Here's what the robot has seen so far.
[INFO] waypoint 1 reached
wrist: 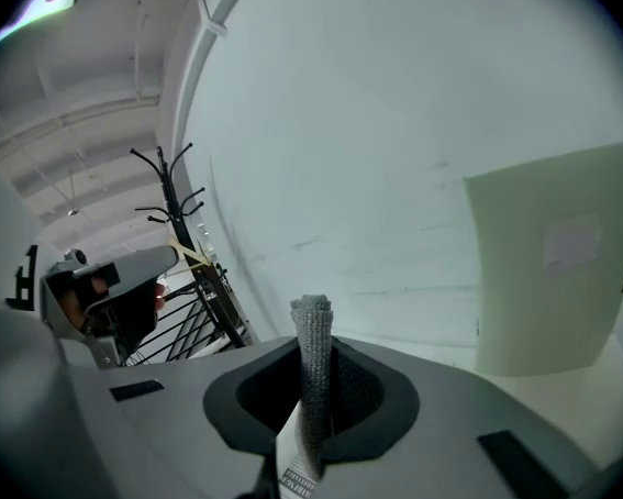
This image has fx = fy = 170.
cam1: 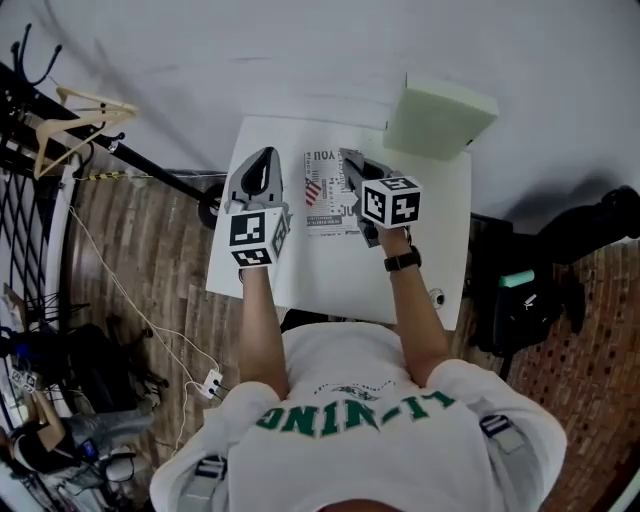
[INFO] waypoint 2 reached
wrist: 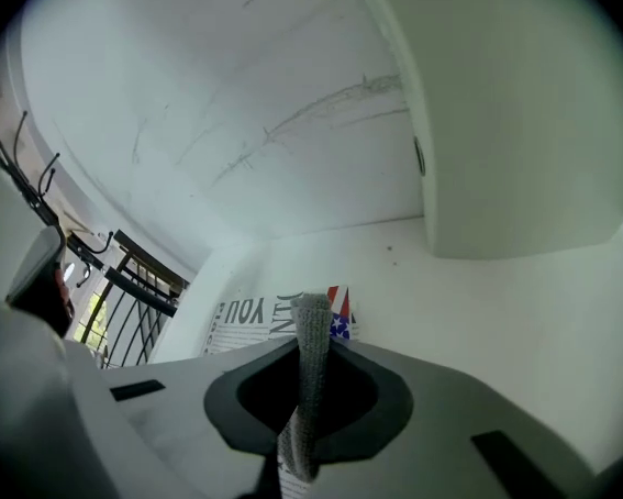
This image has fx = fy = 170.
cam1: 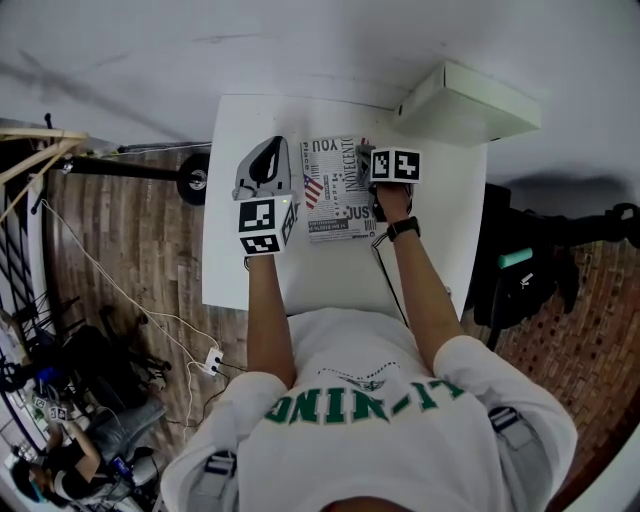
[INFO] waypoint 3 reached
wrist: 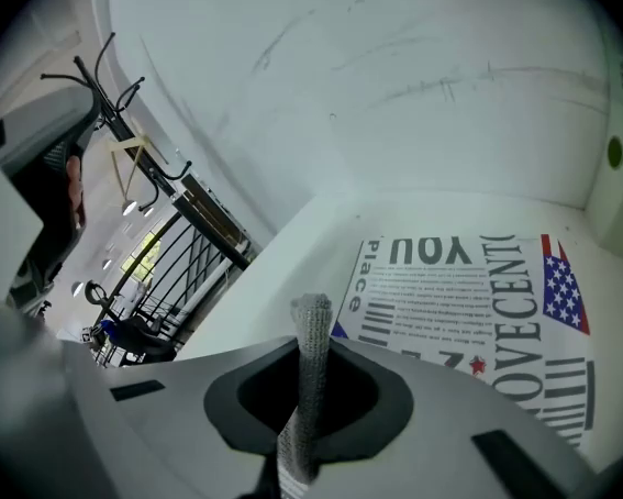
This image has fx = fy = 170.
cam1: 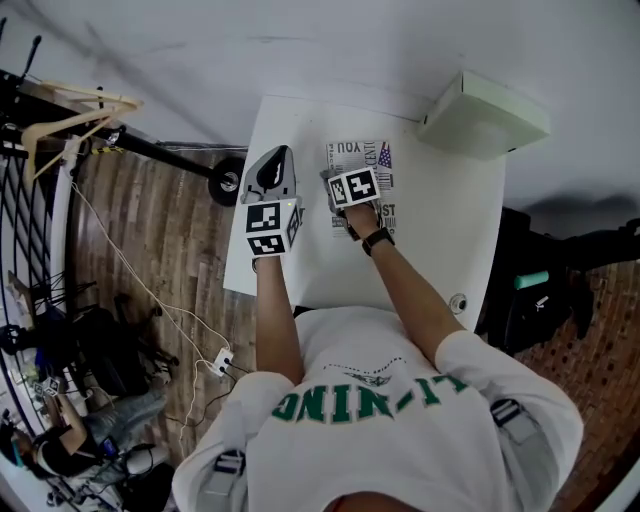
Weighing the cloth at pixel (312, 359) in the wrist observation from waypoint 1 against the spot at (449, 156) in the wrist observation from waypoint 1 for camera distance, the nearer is the cloth at pixel (312, 359) in the wrist observation from waypoint 1.
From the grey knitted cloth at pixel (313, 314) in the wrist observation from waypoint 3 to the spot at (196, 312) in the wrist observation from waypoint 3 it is two thousand eight hundred seventy-four millimetres.
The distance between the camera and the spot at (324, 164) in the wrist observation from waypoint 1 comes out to three hundred twenty-seven millimetres.
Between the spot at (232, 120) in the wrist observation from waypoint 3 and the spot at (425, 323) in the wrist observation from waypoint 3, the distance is five hundred thirty millimetres.
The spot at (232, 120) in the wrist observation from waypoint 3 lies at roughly three hundred forty-five millimetres from the camera.
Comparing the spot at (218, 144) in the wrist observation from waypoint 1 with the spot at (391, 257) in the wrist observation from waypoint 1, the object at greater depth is the spot at (218, 144) in the wrist observation from waypoint 1.
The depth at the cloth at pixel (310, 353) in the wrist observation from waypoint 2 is eighty-two millimetres.
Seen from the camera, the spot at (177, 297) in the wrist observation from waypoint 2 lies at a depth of two thousand twenty-one millimetres.
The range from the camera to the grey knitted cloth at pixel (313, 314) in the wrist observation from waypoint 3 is eighty-four millimetres.
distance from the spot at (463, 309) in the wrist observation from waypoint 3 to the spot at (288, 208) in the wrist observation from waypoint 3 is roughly five hundred six millimetres
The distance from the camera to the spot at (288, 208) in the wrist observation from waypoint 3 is five hundred twenty-four millimetres.
